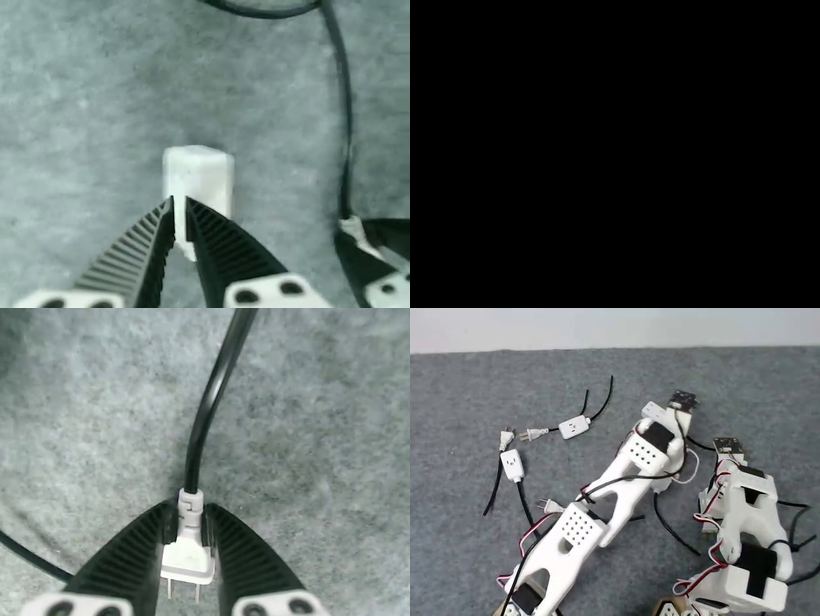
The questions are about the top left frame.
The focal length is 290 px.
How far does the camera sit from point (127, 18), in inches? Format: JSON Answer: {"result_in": 5.5}
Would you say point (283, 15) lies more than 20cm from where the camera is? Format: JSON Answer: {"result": false}
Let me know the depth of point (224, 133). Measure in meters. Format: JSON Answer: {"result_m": 0.155}
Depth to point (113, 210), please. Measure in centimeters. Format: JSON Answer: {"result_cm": 15.5}
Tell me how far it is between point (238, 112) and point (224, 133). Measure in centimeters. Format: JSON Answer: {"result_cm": 1.3}
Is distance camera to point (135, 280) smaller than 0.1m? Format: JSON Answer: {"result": true}
